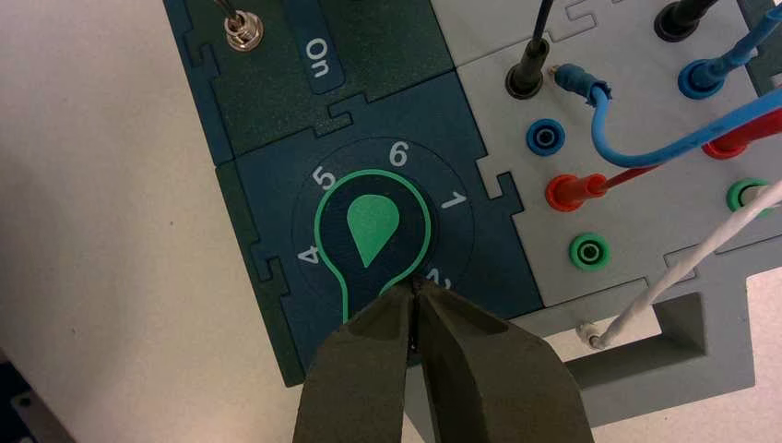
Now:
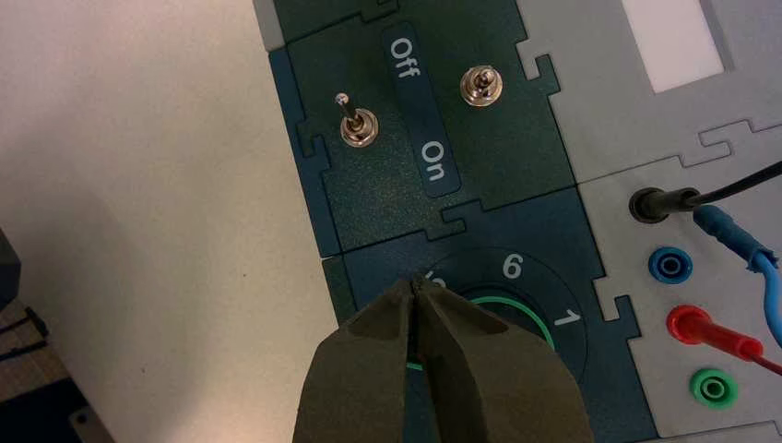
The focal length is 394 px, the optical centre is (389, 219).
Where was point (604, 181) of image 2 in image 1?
[480, 62]
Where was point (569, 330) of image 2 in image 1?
[456, 212]
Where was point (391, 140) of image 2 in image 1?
[276, 41]
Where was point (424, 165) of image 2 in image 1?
[309, 63]
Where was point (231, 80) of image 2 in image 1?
[147, 27]
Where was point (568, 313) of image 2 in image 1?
[454, 195]
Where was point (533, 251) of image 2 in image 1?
[417, 137]
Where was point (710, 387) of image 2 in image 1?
[586, 251]
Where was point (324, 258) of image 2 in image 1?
[218, 168]
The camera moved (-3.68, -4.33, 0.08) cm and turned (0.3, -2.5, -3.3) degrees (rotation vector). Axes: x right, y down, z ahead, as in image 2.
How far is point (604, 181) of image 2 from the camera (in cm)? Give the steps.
Same point in image 1: (480, 62)
Lens distortion: small
Without the rotation = (480, 62) rotated by (-0.3, 2.5, 3.3) degrees = (507, 69)
Disparity in y = 69 - 181 = -112 px
Pixels from centre = 69 - 219 = -150 px
Depth = (focal length * move down - pixels from centre * move ahead) / disparity = (394 * (-4.33) - (-150) * 0.08) / (-112) = (-1706.02 - (-12)) / (-112) = -1694.02 / (-112) = 15.1 cm
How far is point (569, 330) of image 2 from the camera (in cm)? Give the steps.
Same point in image 1: (456, 212)
Lens distortion: small
Without the rotation = (456, 212) rotated by (-0.3, 2.5, 3.3) degrees = (474, 218)
Disparity in y = 218 - 330 = -112 px
Pixels from centre = 218 - 219 = -1 px
Depth = (focal length * move down - pixels from centre * move ahead) / disparity = (394 * (-4.33) - (-1) * 0.08) / (-112) = (-1706.02 - (-0.08)) / (-112) = -1705.94 / (-112) = 15.2 cm
